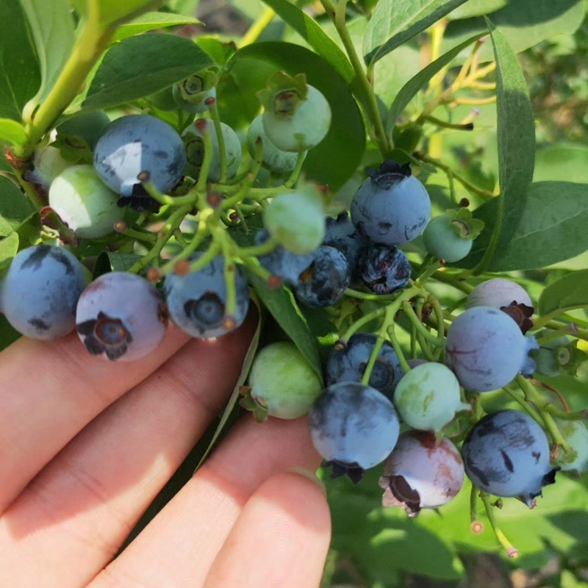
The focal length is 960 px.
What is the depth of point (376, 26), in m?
0.191
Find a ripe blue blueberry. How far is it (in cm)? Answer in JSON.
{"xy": [353, 428], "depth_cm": 15.5}
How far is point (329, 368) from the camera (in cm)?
16.8
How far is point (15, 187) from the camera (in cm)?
17.2
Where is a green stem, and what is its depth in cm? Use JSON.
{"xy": [67, 82], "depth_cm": 15.2}
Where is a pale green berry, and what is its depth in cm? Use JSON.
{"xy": [284, 381], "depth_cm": 16.4}
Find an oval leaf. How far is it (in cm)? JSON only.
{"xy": [511, 147], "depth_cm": 17.9}
